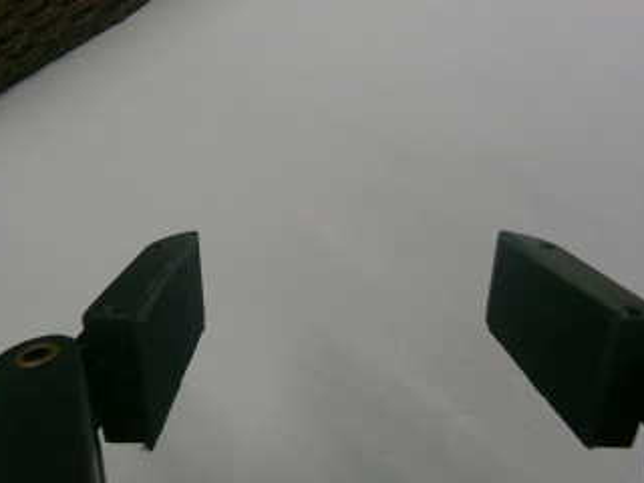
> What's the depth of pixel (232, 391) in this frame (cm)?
Around 17.4 cm.
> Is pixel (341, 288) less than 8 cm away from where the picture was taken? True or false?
False
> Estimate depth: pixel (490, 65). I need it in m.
Around 0.251 m.
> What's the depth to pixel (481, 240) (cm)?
Close to 19.5 cm.
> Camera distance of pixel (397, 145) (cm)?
Its depth is about 22.9 cm.
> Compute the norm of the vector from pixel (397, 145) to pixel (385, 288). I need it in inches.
My estimate is 3.2 in.
